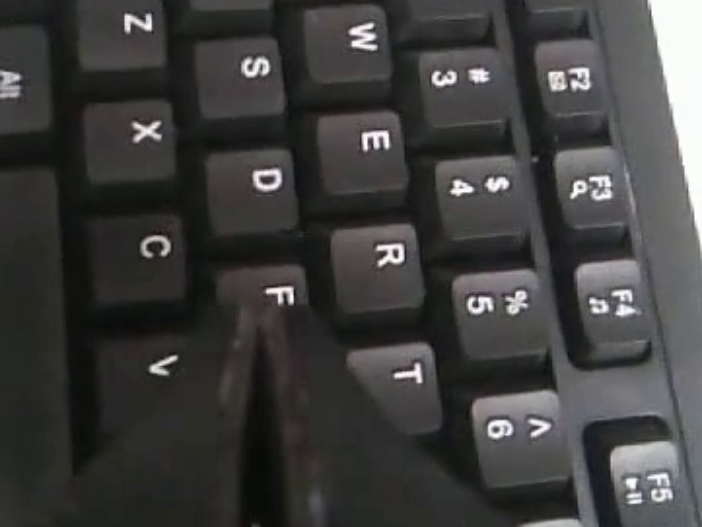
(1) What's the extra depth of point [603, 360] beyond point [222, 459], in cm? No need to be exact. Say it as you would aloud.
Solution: eight centimetres
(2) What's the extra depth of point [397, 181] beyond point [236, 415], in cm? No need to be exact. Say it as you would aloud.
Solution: seven centimetres
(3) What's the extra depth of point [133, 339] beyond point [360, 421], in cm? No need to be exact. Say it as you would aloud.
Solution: six centimetres
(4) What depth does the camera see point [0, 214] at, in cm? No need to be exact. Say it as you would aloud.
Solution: fifteen centimetres
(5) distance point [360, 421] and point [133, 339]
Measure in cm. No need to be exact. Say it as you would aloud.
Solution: seven centimetres
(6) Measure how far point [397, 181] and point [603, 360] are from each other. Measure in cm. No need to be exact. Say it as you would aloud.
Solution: four centimetres
